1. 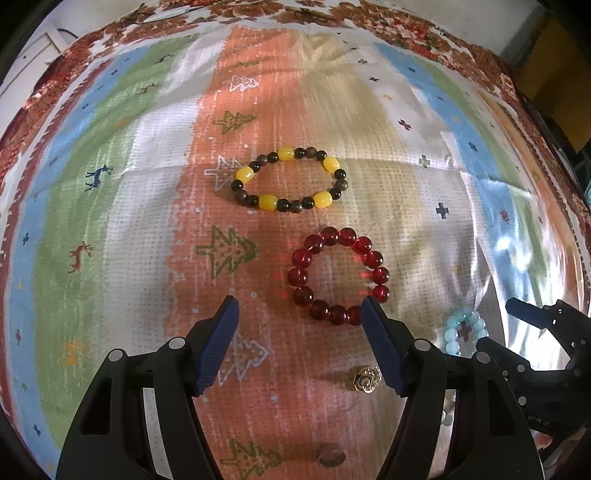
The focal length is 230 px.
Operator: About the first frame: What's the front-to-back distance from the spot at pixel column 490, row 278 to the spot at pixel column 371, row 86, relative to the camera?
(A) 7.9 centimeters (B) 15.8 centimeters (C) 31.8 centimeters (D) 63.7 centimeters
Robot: (A) 7.9 centimeters
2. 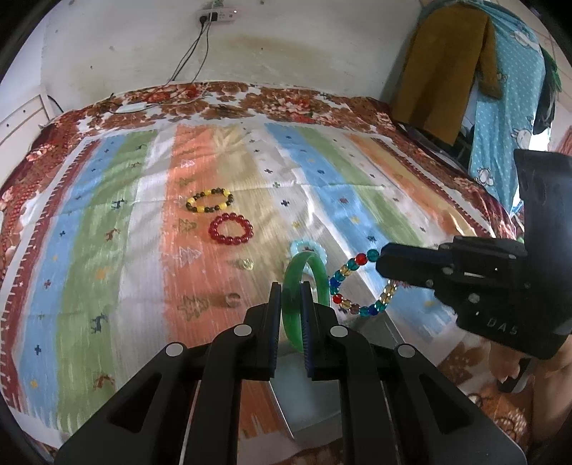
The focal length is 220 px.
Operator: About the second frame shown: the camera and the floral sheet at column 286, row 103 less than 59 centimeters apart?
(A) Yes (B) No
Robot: (B) No
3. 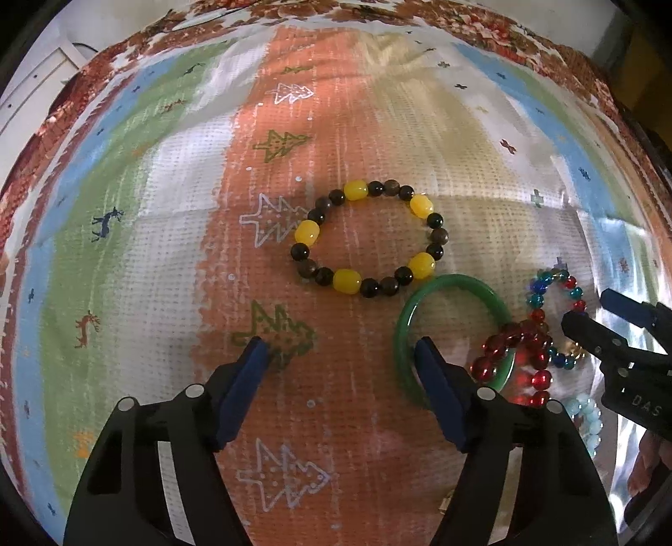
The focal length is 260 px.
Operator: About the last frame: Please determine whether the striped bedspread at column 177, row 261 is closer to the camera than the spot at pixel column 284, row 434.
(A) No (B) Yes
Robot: (A) No
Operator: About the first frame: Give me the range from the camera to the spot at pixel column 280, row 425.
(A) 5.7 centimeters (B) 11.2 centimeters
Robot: (B) 11.2 centimeters
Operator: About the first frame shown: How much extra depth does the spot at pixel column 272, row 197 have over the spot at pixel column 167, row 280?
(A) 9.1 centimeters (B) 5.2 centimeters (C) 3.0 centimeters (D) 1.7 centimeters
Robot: (C) 3.0 centimeters
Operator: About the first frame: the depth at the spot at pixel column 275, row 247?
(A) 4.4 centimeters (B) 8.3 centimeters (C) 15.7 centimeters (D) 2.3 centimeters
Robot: (C) 15.7 centimeters
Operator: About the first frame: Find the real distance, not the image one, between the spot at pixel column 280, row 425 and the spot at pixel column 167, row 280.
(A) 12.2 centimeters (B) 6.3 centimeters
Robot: (A) 12.2 centimeters
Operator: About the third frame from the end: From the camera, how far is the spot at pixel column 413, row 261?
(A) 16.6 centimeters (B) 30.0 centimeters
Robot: (A) 16.6 centimeters
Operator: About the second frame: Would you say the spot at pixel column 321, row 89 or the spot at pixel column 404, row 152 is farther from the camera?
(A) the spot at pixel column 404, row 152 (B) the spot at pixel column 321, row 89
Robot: (B) the spot at pixel column 321, row 89
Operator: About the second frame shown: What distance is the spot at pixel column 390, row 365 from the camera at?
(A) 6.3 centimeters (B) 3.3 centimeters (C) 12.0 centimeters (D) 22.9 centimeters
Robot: (A) 6.3 centimeters
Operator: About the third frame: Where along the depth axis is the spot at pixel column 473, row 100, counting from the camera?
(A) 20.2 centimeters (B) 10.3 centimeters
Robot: (A) 20.2 centimeters
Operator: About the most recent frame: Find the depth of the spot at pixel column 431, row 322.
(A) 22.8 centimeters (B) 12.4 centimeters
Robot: (B) 12.4 centimeters
